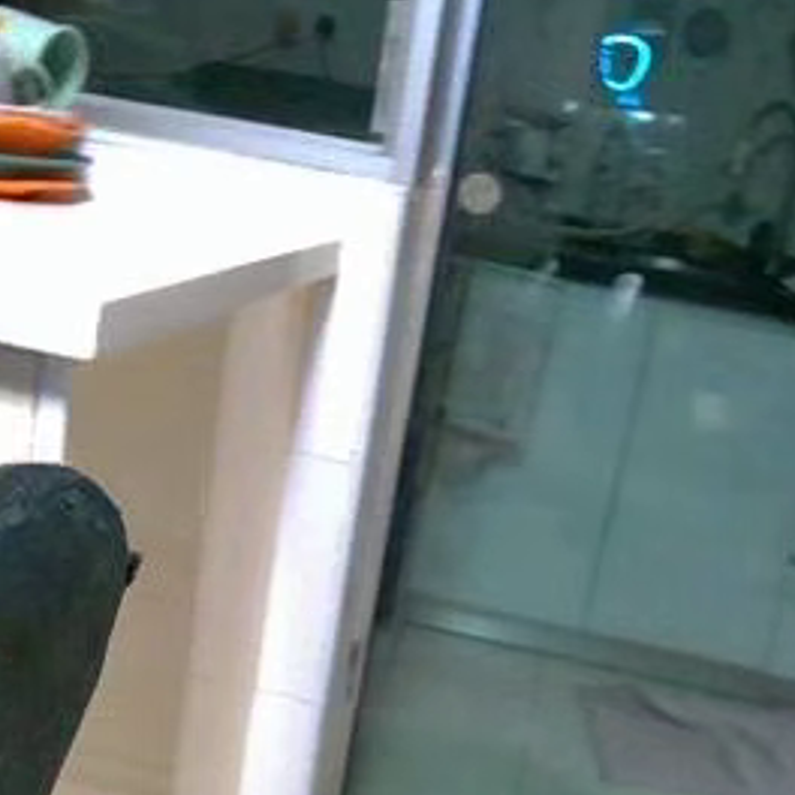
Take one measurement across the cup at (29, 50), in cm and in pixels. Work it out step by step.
True size ≈ 6.7 cm
Edge pixels: (16, 97), (39, 19)
Size in pixels = √((39 − 16)² + (97 − 19)²) = 81 px
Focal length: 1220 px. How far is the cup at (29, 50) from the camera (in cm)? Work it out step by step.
Depth = focal length × true size ÷ size in pixels = 1220 × 6.7 ÷ 81 = 100.9 cm
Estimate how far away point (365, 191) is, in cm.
112.8
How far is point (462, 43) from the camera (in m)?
1.12
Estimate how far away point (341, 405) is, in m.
1.15
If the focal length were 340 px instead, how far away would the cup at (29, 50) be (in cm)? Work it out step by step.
Depth = focal length × true size ÷ size in pixels = 340 × 6.7 ÷ 81 = 28.1 cm
